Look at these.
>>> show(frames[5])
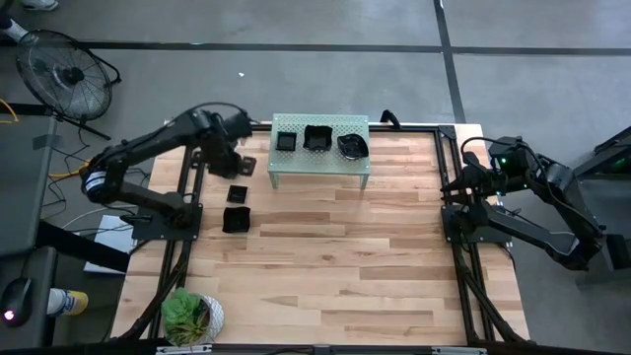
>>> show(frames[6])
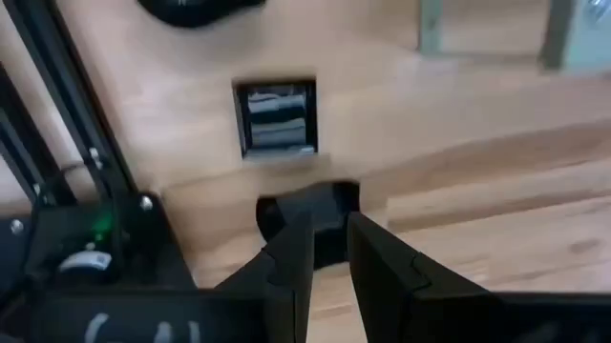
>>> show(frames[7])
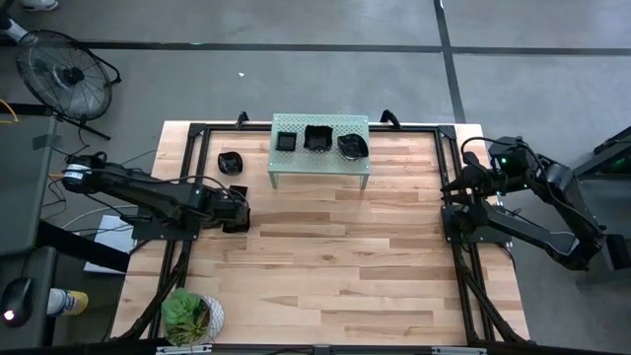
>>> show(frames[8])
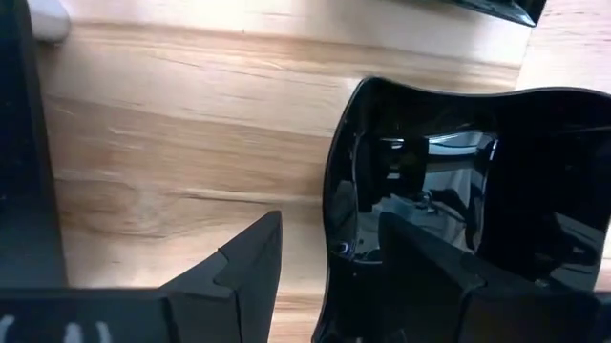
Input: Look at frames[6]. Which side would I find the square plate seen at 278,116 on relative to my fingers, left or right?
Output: Left, judging by the image.
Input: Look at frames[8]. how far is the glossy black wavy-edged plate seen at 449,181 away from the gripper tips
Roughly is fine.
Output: 5 centimetres in a straight line.
